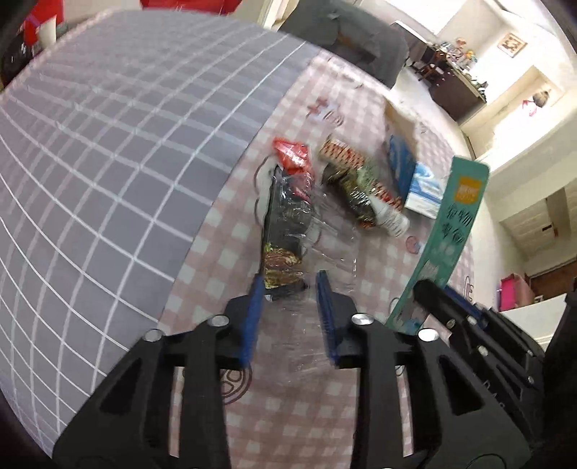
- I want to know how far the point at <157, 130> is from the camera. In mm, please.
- 175 millimeters
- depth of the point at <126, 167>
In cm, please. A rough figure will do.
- 15 centimeters
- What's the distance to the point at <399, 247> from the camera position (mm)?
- 217 millimeters
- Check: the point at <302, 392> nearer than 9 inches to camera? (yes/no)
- yes
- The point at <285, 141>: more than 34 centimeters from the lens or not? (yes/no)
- no
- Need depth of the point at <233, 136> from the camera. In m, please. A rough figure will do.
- 0.20 meters
